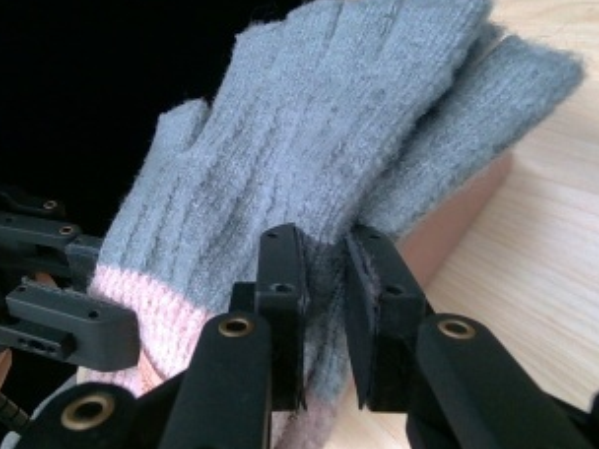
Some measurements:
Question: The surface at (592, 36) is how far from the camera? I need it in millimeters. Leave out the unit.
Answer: 292

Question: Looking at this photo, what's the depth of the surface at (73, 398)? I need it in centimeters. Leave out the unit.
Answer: 5.4

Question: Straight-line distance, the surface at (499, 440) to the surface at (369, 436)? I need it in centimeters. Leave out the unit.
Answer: 23.3

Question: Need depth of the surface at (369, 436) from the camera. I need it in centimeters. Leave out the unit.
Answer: 25.6

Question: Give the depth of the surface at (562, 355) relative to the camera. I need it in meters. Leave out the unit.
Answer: 0.225

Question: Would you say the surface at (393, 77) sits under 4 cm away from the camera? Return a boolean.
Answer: False

